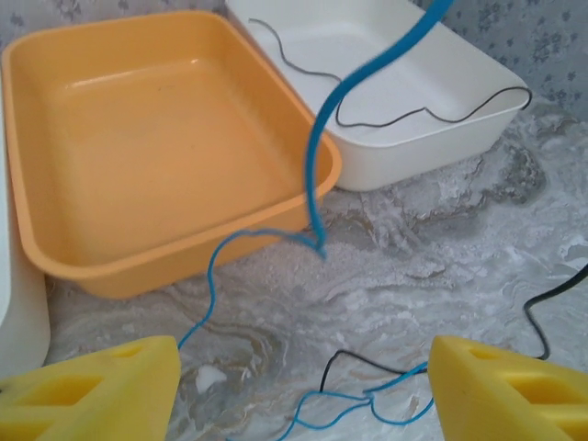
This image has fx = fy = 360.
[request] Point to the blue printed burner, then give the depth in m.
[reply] no blue printed burner in view
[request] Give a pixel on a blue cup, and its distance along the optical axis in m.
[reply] not found
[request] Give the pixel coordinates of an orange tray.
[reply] [166, 137]
